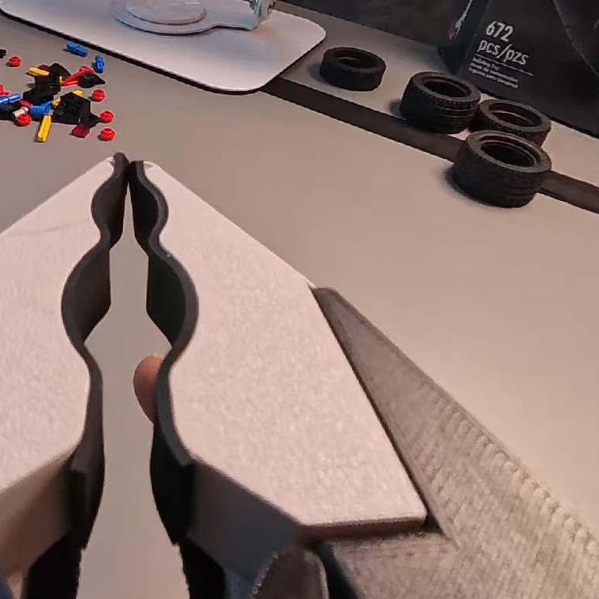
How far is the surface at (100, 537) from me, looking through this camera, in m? Its depth is about 0.179 metres.
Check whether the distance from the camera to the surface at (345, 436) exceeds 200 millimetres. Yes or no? No
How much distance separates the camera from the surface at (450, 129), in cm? Somewhere near 41.4 centimetres.
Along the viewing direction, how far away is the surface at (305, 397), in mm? I'd estimate 82 millimetres.
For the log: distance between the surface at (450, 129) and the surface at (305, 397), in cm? Just about 36.4 centimetres.
